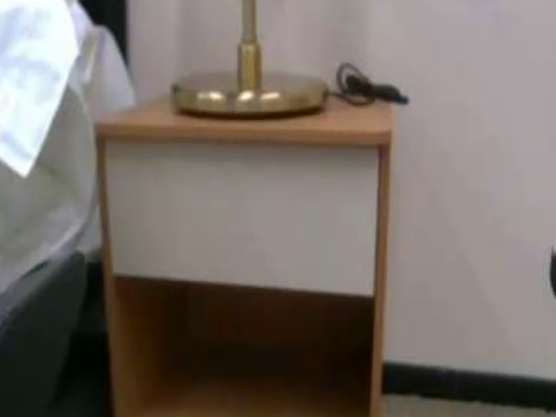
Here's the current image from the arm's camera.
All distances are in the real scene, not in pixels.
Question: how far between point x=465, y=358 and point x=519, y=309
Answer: 4.7 in.

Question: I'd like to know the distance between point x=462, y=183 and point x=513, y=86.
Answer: 5.7 in.

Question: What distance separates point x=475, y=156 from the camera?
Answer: 39.1 in.

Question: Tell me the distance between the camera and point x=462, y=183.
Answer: 39.6 in.

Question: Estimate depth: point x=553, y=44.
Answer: 37.0 in.

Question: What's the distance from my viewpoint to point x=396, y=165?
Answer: 40.2 in.

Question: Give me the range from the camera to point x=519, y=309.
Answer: 40.4 in.

